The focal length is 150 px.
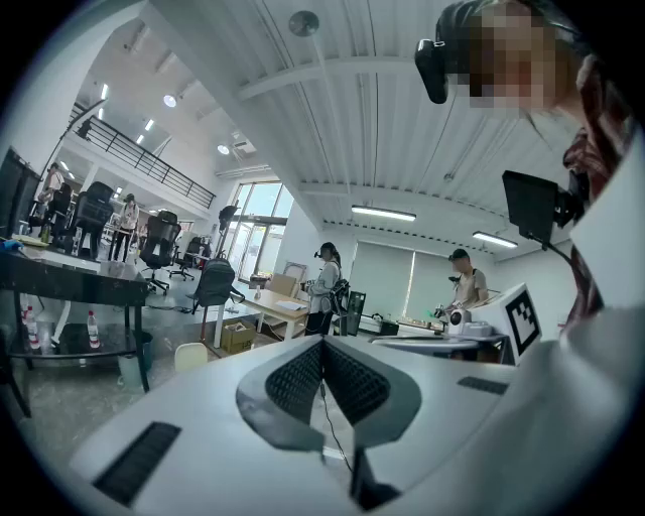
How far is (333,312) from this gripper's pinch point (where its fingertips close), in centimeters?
165.1

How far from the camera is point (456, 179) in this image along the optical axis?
1642 mm

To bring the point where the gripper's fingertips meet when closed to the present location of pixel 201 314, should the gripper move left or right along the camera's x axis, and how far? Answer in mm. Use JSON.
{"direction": "left", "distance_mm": 1580}

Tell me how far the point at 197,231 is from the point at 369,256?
782.1 centimetres

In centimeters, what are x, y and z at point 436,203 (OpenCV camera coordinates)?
(198.4, -96.8, 217.8)

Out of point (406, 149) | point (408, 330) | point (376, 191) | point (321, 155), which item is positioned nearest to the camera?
point (406, 149)

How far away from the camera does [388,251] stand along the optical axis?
166.70 inches

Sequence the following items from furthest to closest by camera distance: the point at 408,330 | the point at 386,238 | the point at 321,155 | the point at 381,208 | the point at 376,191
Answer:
the point at 386,238 > the point at 408,330 > the point at 381,208 > the point at 376,191 > the point at 321,155

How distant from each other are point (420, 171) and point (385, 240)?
2.544m

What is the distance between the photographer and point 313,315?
1658mm

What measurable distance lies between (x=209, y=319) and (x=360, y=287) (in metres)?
3.644

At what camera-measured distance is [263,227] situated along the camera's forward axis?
5.537 metres

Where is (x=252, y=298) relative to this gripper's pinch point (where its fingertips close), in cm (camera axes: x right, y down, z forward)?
(-77.2, 38.6, 145.1)

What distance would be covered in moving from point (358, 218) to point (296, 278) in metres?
2.459

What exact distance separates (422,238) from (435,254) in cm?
61.1

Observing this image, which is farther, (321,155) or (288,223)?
(288,223)

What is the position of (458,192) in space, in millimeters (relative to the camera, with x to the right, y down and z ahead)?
(2201, -1070, 1862)

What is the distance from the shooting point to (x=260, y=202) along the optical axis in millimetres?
5825

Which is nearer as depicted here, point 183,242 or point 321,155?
point 321,155

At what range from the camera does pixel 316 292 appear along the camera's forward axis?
63.66 inches

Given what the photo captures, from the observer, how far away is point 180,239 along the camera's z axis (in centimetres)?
520.3

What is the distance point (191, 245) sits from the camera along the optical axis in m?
3.352

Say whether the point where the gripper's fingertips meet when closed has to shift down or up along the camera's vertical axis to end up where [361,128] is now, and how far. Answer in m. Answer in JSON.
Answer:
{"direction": "up", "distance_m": 1.563}

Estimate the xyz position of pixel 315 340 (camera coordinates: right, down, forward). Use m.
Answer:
(-0.004, 0.058, 0.101)

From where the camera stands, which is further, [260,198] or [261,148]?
[260,198]

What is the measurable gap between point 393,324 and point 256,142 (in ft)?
14.587

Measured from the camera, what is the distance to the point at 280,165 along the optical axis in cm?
213.4
